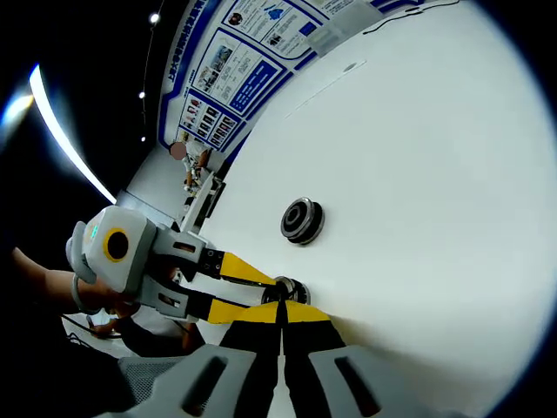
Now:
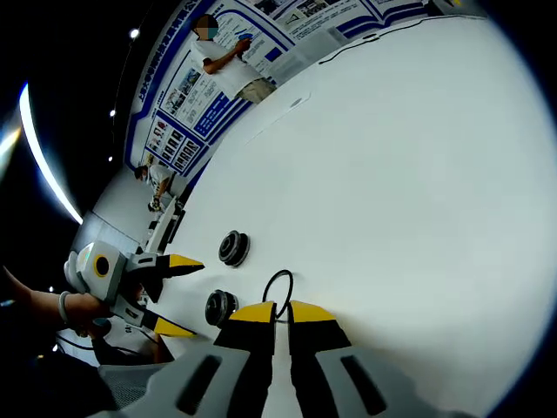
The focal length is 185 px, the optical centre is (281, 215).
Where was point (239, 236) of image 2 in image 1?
[312, 205]
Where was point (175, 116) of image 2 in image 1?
[209, 93]
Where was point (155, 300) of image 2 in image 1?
[189, 280]
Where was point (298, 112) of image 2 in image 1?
[356, 75]
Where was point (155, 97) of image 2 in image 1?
[186, 76]
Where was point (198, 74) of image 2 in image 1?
[230, 51]
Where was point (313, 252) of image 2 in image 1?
[430, 228]
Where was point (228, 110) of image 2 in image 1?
[265, 84]
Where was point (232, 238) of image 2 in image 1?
[303, 207]
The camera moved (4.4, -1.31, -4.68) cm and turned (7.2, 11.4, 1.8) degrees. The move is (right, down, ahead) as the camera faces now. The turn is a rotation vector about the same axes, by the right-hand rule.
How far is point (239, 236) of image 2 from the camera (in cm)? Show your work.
Match in image 1: (312, 205)
Lens distortion: small
Corrected for the turn = (312, 205) rotated by (-7.2, -11.4, -1.8) degrees = (275, 228)
Disparity in x = 275 − 239 = 36 px
Pixels from centre = 275 − 281 = -6 px
Depth = (focal length × move right − pixels from centre × move ahead) ÷ disparity = (185 × 4.4 − (-6) × (-4.68)) ÷ 36 = (814 − 28.08) ÷ 36 = 785.92 ÷ 36 = 21.8 cm
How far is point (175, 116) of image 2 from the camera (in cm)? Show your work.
Match in image 1: (209, 93)
Lens distortion: too large to triangulate
Estimated depth ≈ 213.3 cm
